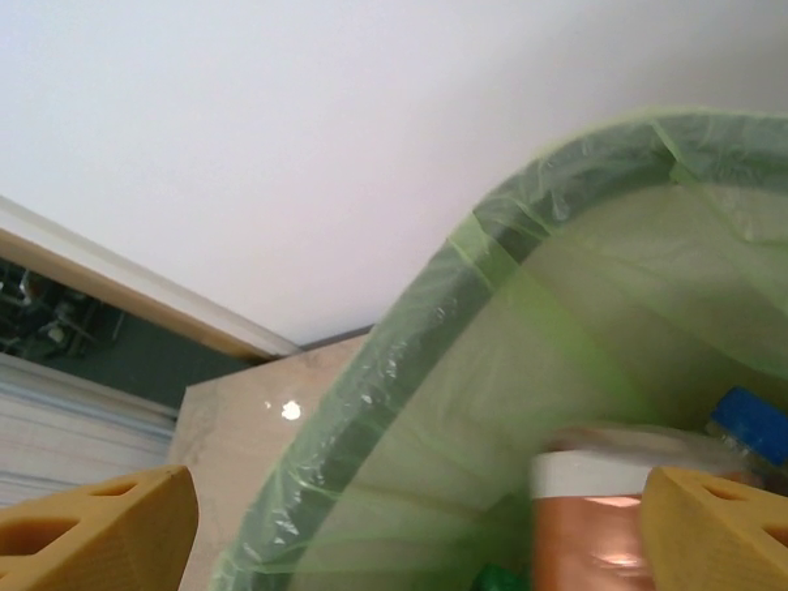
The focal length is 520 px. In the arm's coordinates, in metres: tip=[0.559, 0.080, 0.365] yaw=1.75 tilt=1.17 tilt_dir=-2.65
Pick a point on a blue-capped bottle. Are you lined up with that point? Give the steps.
Blue-capped bottle: pixel (756, 424)
Spot straight below the gripper: (599, 558)
Gap right in the image ≈ 0.050 m
Gap up in the image ≈ 0.056 m
Image right, in the arm's axes = (cos(yaw), sin(yaw)) = (cos(1.75), sin(1.75)) = (-0.178, 0.984)
Image up, in the arm's axes = (-sin(yaw), cos(yaw)) = (-0.984, -0.178)
Move = gap right × image right + gap up × image up = 0.050 × (-0.178, 0.984) + 0.056 × (-0.984, -0.178) = (-0.064, 0.039) m
New position = tip + move = (0.559, 0.080) + (-0.064, 0.039) = (0.495, 0.119) m
Length of the move = √((-0.064)² + 0.039²) = 0.075 m
Lined up (within 0.02 m)? 0.075 ≥ 0.02, so no
